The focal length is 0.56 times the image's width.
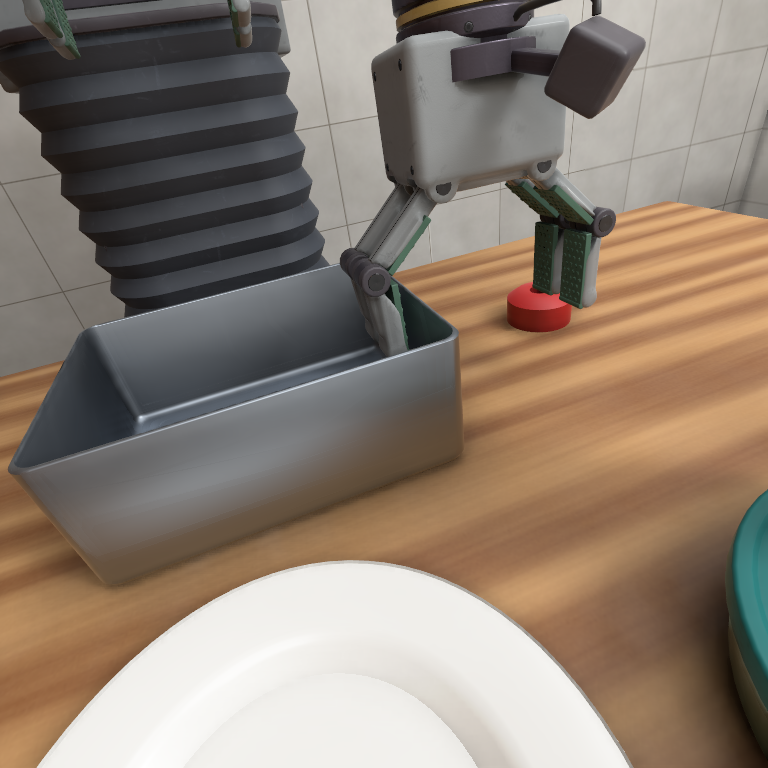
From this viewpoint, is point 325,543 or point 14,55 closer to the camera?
point 325,543

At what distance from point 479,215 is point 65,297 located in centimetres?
141.4

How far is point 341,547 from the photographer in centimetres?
21.8

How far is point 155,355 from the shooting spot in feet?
1.02

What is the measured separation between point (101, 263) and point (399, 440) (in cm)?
53.7

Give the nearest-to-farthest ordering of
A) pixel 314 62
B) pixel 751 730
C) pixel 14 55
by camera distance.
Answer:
pixel 751 730 < pixel 14 55 < pixel 314 62

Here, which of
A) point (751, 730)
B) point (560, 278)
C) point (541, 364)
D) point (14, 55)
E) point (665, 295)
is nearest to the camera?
point (751, 730)

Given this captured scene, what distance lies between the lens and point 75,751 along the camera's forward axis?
0.15m

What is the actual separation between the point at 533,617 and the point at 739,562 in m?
0.07

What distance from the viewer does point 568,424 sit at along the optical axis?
10.55 inches

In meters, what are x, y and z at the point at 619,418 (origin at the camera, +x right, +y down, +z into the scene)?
(0.141, 0.021, 0.266)

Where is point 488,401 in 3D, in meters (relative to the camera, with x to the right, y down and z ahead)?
(0.070, 0.012, 0.297)

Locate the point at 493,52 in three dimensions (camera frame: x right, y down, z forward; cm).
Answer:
(4.6, -14.0, 18.8)

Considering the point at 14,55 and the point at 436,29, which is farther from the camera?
the point at 14,55

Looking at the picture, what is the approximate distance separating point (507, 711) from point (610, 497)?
11.8 centimetres

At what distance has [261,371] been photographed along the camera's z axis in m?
0.35

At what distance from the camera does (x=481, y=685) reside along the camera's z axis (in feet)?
0.48

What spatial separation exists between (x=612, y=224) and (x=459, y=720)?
253 millimetres

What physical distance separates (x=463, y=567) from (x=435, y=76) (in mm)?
216

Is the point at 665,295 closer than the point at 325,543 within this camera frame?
No

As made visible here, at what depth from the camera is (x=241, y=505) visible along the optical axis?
0.22 metres

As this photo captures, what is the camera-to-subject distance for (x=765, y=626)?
0.13 metres

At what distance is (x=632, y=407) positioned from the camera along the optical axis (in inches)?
10.74
